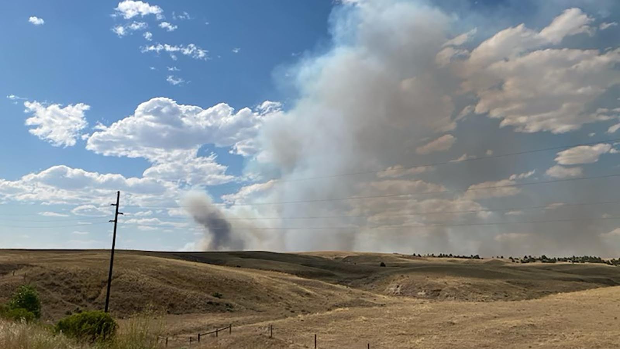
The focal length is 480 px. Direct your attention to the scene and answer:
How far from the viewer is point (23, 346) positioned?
420 inches

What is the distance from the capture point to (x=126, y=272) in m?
60.2

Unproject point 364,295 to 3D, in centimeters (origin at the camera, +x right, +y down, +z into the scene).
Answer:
(807, 1782, 7056)

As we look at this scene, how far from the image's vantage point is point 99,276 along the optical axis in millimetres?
57906

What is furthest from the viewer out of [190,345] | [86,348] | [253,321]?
[253,321]

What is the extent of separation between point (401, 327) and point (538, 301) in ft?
111

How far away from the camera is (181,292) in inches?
2223

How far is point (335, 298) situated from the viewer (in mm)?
64875

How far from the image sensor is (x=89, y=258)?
70.9 metres

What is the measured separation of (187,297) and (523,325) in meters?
35.3

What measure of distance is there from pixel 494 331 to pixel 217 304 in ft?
98.9

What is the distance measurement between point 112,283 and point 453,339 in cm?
3907

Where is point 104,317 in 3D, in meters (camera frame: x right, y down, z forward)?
(-9.62, 6.68, 22.48)

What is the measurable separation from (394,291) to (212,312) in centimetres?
3678

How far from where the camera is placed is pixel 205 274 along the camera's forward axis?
2618 inches

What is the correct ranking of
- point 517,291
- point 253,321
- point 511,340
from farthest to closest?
point 517,291
point 253,321
point 511,340

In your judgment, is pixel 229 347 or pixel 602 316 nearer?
pixel 229 347

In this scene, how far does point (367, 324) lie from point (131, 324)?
112 feet

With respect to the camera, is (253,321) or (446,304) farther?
(446,304)

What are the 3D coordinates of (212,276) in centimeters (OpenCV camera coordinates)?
(-1352, 1410, 6625)

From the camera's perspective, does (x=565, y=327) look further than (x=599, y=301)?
No

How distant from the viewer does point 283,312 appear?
5288 cm

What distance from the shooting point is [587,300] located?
211 ft
